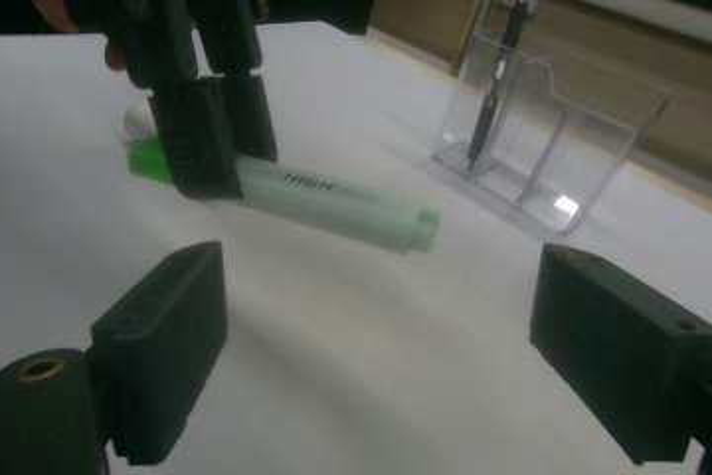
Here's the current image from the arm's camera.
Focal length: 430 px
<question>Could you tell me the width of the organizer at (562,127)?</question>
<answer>~126 millimetres</answer>
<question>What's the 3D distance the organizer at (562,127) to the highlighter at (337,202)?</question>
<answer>~209 millimetres</answer>
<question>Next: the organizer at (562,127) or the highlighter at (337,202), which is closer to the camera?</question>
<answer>The highlighter</answer>
